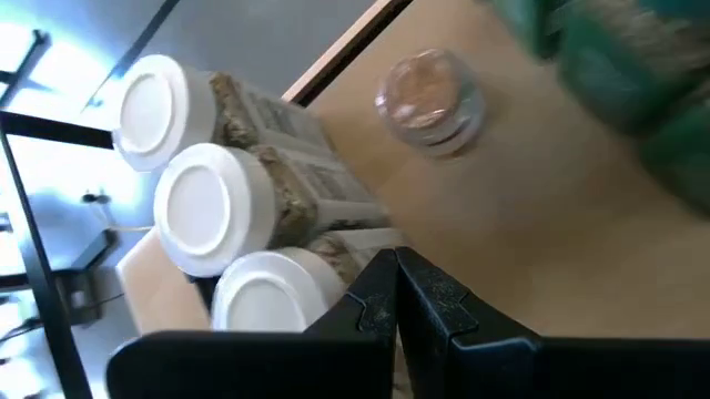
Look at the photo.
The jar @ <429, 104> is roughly 0.05 m across.
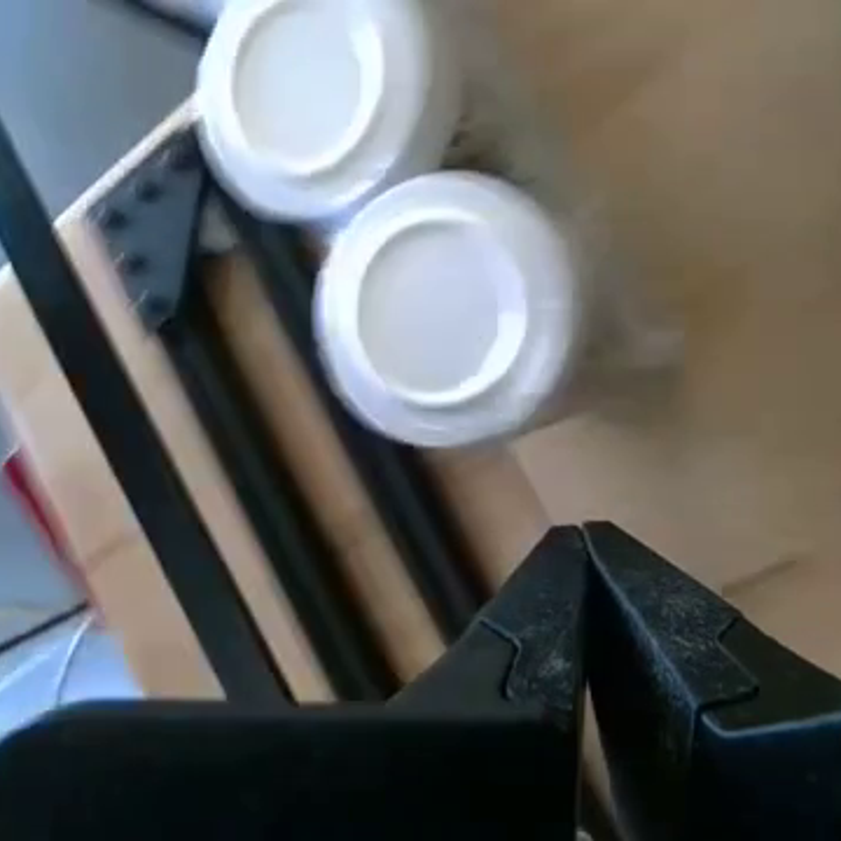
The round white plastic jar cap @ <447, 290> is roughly 0.05 m across.
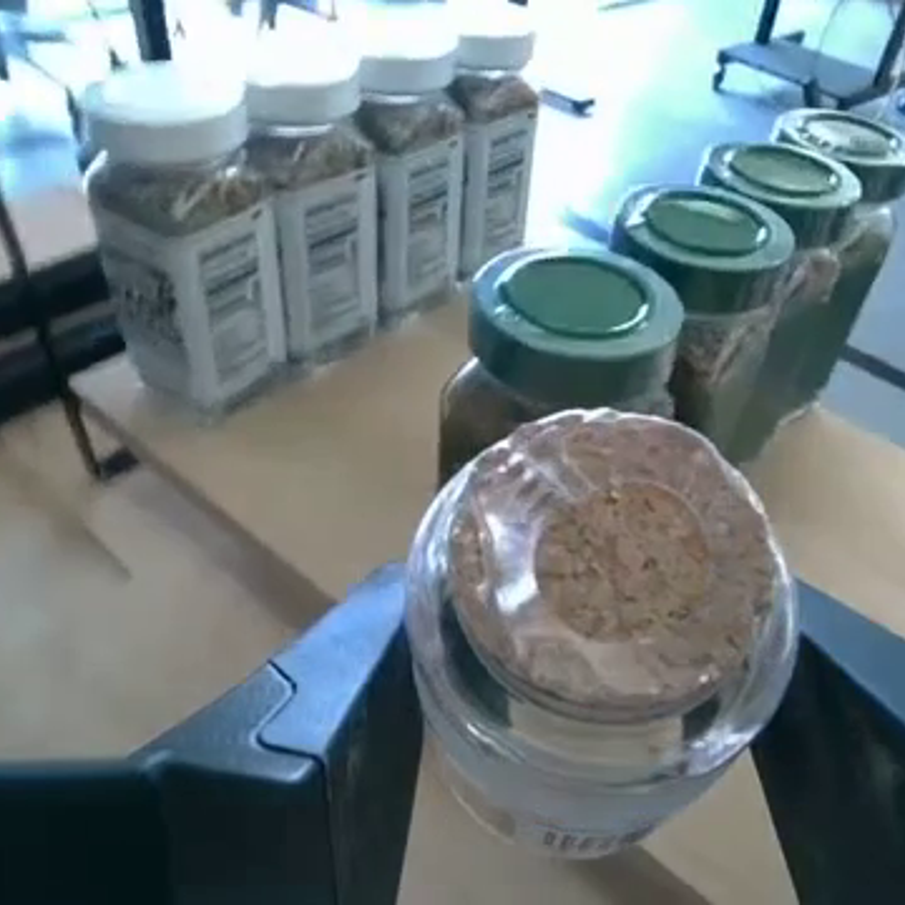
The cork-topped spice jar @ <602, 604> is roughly 0.04 m across.
